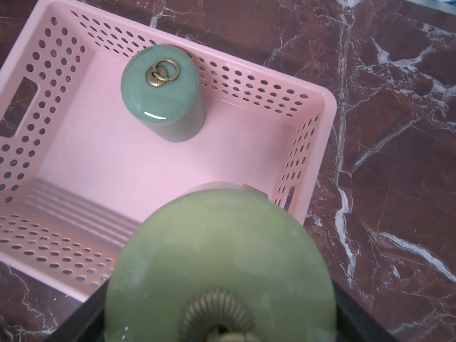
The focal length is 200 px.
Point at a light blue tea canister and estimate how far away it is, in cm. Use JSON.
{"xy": [162, 98], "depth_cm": 19.3}
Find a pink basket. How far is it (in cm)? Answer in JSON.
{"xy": [51, 187], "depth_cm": 27.6}
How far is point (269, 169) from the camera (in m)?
0.27
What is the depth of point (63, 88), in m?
0.28
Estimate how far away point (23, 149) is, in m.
0.25
